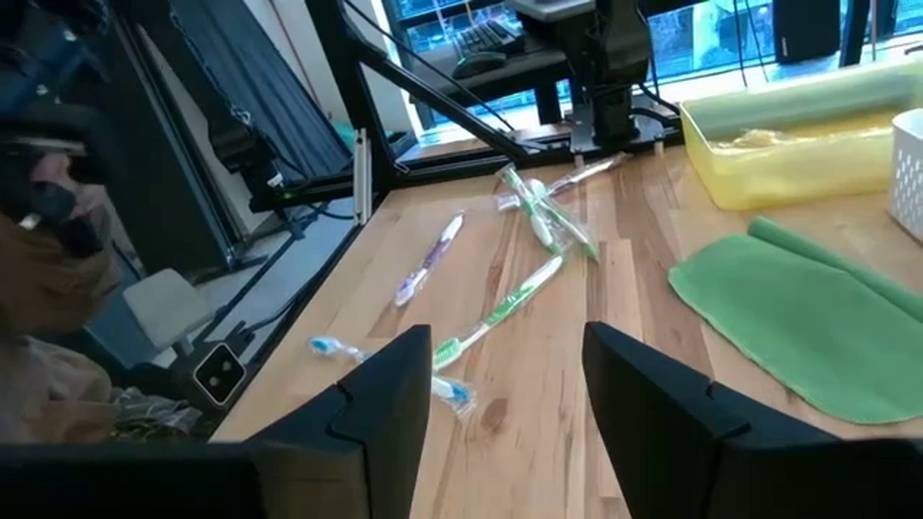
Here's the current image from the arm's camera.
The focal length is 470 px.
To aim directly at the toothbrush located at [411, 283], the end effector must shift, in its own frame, down.
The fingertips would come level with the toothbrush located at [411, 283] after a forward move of 36.9 centimeters.
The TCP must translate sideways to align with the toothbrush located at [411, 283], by 7.5 centimeters to the left.
